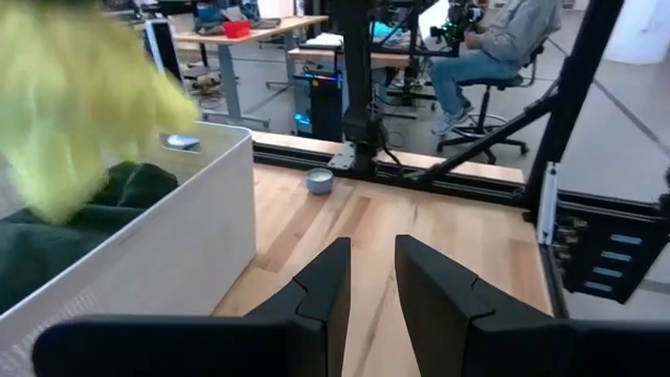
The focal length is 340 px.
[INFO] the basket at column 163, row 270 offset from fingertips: Left 195 mm; down 145 mm; forward 209 mm.
